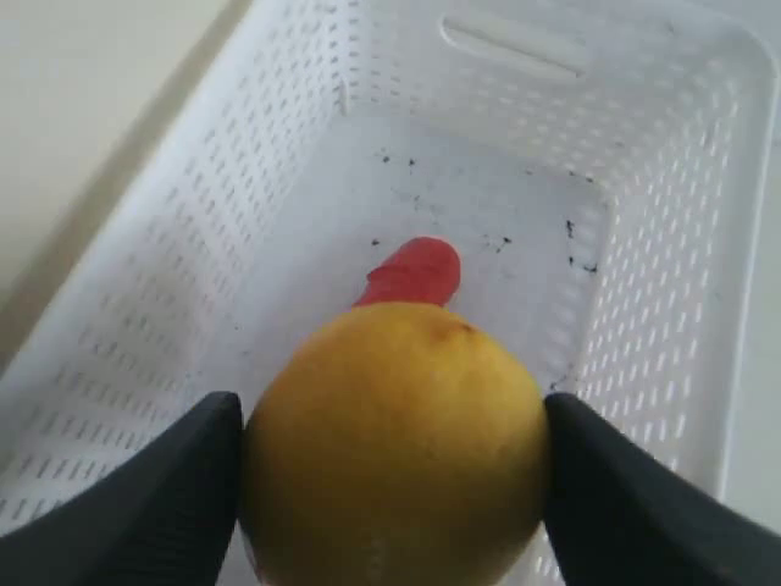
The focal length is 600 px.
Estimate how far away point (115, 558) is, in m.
0.066
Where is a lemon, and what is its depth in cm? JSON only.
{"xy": [393, 451], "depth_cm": 9.3}
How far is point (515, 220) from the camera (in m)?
0.240
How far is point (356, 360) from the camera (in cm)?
10.1
